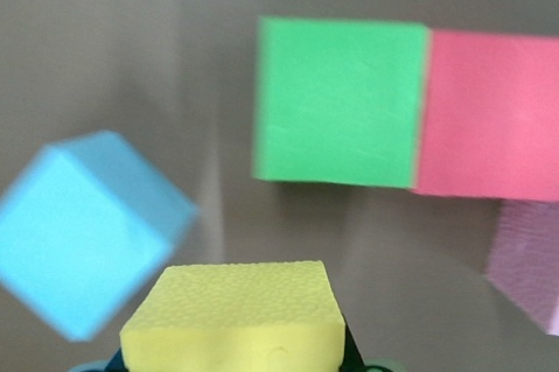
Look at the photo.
Depth-wise, of the yellow block at pixel (235, 346) and the pink block at pixel (504, 91), the nearer is the yellow block.
From where the picture was taken, the green block at pixel (341, 82) is about 7 in away.
